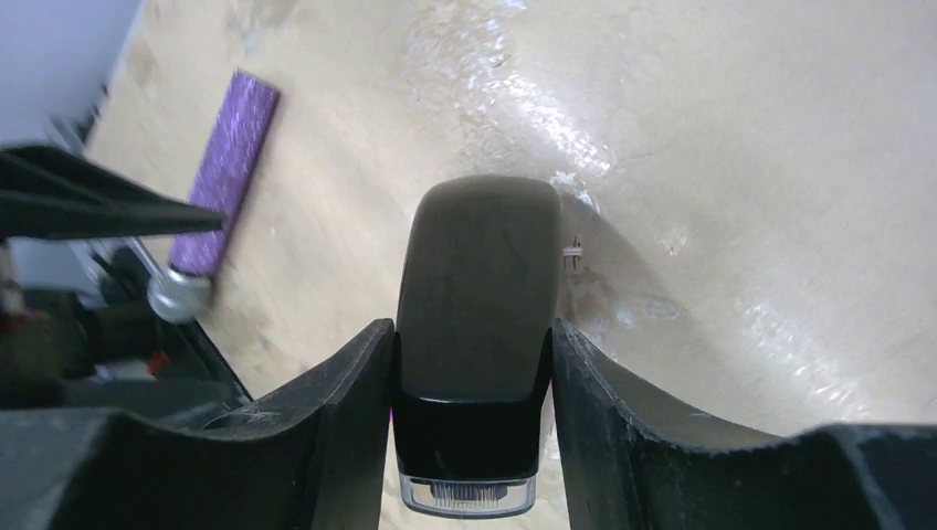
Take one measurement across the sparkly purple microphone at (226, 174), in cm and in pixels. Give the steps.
True span ≈ 23.5 cm
Edges: (168, 320), (263, 83)
Apparent span = √((263 − 168)² + (320 − 83)²) = 255 px
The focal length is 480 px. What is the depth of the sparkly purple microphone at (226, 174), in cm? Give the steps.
Depth = focal length × true span ÷ apparent span = 480 × 23.5 ÷ 255 = 44.2 cm
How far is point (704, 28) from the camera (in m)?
0.279
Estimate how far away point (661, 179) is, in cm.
29.5
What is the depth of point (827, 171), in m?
0.258
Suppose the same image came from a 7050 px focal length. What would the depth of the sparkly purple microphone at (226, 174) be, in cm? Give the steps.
Depth = focal length × true span ÷ apparent span = 7050 × 23.5 ÷ 255 = 649.7 cm
